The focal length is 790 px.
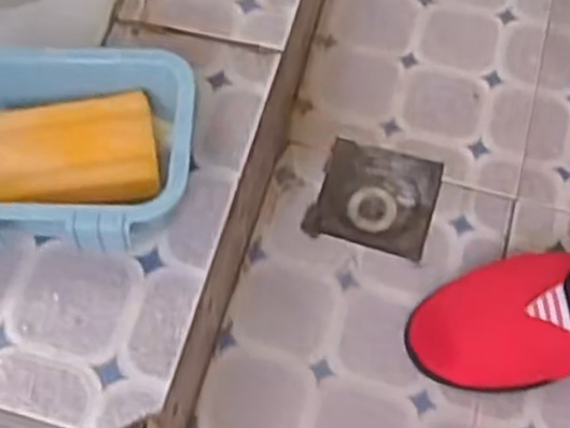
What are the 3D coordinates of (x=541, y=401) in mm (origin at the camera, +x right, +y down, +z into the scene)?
(181, 133, 580)

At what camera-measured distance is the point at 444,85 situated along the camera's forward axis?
0.705 m

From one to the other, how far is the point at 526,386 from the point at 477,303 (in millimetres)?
68

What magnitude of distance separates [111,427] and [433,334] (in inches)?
9.74

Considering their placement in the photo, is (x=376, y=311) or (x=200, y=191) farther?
(x=376, y=311)

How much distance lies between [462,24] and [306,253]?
0.277 meters

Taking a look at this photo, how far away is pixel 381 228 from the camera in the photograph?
0.661 m

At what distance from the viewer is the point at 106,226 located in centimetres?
45.4

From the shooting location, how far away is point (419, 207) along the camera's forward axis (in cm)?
65.7

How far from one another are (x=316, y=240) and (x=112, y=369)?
0.725 feet

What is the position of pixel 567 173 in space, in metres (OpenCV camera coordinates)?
(0.231, -0.035, 0.667)

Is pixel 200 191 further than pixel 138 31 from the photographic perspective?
No

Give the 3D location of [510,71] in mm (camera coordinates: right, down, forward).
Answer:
(198, -127, 714)

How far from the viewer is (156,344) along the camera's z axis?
0.474m

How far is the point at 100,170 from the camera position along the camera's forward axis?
1.627ft

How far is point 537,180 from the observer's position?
665mm

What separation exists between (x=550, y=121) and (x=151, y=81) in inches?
14.18

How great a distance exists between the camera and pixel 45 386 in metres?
0.455

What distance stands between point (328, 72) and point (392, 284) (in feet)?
0.679

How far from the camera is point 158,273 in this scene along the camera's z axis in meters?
0.494
